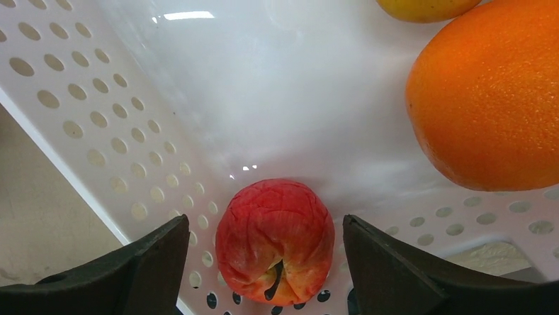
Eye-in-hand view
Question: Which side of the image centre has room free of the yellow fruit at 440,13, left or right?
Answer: Left.

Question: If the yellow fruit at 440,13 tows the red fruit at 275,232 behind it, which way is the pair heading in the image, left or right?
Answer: Right.

